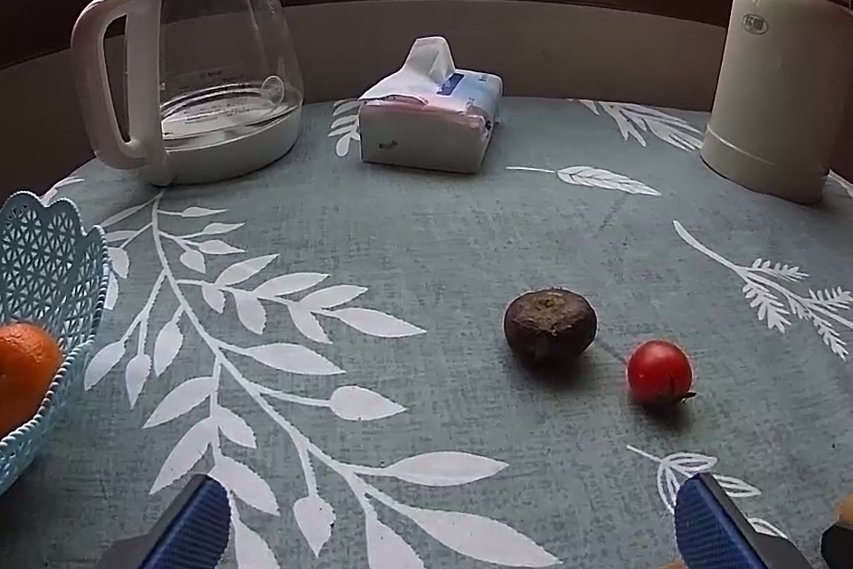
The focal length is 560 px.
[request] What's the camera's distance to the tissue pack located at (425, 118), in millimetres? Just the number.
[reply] 378
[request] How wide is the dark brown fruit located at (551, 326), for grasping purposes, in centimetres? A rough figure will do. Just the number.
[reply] 4
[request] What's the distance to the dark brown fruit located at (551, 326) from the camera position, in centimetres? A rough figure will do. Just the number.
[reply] 22
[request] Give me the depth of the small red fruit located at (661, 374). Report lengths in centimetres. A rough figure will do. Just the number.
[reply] 21
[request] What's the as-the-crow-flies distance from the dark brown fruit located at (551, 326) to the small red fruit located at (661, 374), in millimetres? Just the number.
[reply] 49
